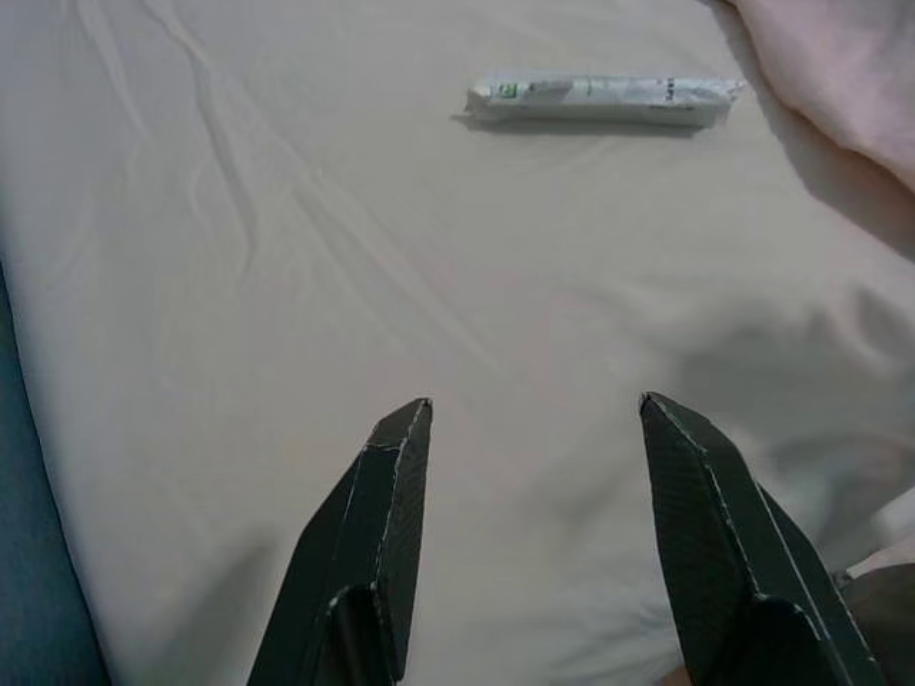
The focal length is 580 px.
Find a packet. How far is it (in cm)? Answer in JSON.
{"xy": [601, 96], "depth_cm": 31.8}
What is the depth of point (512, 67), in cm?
34.0
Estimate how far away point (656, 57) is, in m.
0.348
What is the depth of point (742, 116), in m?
0.323
